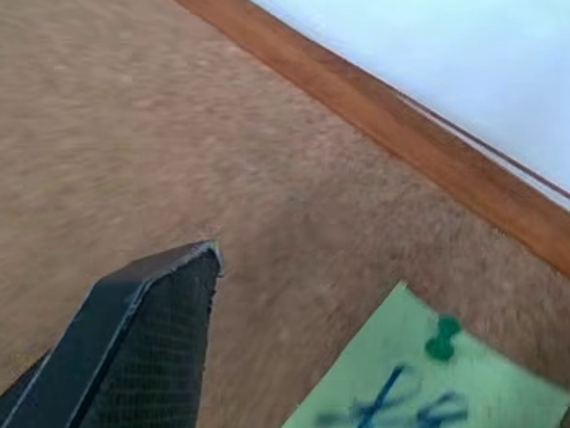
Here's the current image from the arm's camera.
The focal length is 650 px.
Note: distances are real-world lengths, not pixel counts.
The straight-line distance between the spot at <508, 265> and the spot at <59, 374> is fourteen centimetres.
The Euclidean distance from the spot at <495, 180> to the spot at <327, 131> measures six centimetres.
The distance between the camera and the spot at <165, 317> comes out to eight centimetres.
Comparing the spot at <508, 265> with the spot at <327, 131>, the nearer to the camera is the spot at <508, 265>.
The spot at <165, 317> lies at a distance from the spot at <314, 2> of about twenty-one centimetres.
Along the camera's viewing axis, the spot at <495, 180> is nineteen centimetres out.
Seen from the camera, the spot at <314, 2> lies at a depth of twenty-six centimetres.
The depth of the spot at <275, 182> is nineteen centimetres.
